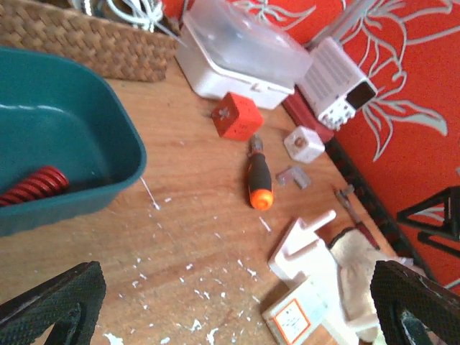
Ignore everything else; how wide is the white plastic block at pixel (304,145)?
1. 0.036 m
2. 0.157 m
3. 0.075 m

3

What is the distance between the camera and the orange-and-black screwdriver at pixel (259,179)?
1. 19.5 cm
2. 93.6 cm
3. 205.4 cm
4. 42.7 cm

4

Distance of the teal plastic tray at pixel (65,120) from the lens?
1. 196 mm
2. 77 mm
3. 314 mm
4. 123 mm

3

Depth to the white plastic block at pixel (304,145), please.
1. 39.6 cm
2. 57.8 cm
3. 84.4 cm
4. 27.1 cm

2

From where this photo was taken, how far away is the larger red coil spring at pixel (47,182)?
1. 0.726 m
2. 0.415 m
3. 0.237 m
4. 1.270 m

3

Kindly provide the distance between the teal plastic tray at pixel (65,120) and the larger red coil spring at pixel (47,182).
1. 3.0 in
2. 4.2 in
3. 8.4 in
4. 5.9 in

2

